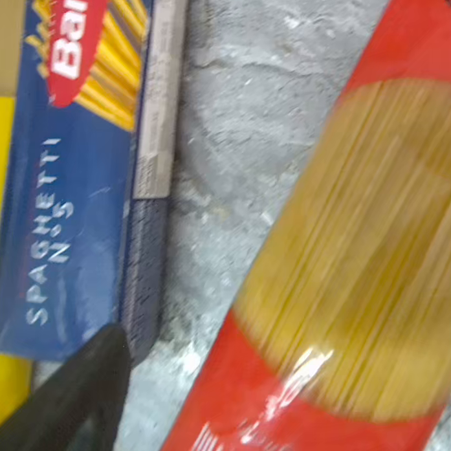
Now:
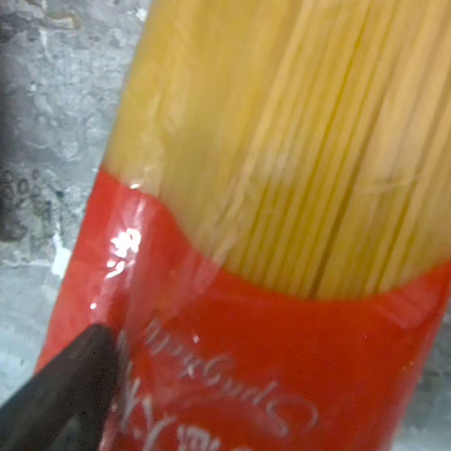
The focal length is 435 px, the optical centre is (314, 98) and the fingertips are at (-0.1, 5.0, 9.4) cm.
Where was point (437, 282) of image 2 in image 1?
[419, 424]
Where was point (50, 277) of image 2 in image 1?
[183, 372]
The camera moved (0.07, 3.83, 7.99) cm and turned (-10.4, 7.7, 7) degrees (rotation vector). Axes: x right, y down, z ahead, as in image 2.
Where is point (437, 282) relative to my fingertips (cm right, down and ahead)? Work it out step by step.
Same point in image 1: (419, 424)
Lens distortion: small
Corrected for the turn = (419, 424) rotated by (10.4, -7.7, -7) degrees = (380, 299)
Disparity in x = 380 − 437 = -57 px
Pixels from centre = 380 − 314 = 66 px
Depth = (focal length × move right − pixels from centre × move ahead) ÷ disparity = (435 × 0.07 − 66 × 7.99) ÷ (-57) = (30.45 − 527.34) ÷ (-57) = -496.89 ÷ (-57) = 8.7 cm
Right of the camera ≈ 2.5 cm
Down from the camera ≈ 3.5 cm
Offset = (right, down, depth) − fingertips = (2.5, 3.5, 8.7) − (-0.1, 5.0, 9.4) = (2.6, -1.5, -0.7) cm
Is that point where the fingertips would close? maybe
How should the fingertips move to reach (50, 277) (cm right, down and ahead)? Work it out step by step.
Same point in image 1: (183, 372)
Lens distortion: small
Corrected for the turn = (183, 372) rotated by (10.4, -7.7, -7) degrees = (161, 297)
Disparity in x = 161 − 50 = 111 px
Pixels from centre = 161 − 314 = -153 px
Depth = (focal length × move right − pixels from centre × move ahead) ÷ disparity = (435 × 0.07 − (-153) × 7.99) ÷ 111 = (30.45 − (-1222.47)) ÷ 111 = 1252.92 ÷ 111 = 11.3 cm
Right of the camera ≈ -6.8 cm
Down from the camera ≈ 4.4 cm
Offset = (right, down, depth) − fingertips = (-6.8, 4.4, 11.3) − (-0.1, 5.0, 9.4) = (-6.7, -0.6, 1.9) cm
Is that point where the fingertips would close? no
